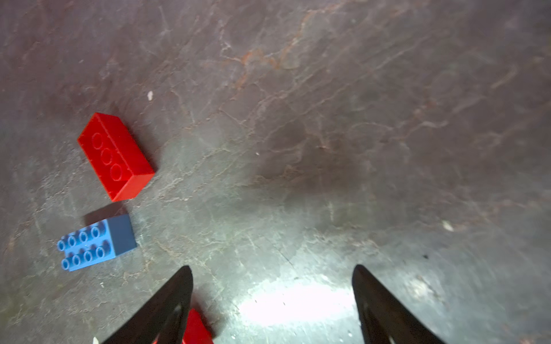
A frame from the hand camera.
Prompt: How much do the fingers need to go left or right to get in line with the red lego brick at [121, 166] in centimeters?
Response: 12.1 to the left

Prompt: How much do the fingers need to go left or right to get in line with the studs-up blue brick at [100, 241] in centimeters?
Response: 14.9 to the left

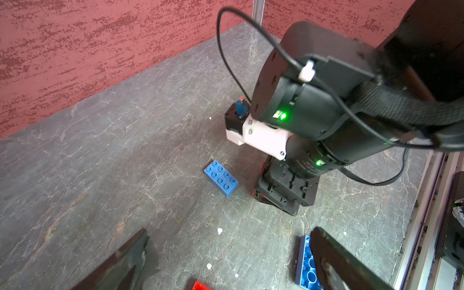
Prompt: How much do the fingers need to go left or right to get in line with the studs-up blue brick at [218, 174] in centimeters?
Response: 2.3 to the left

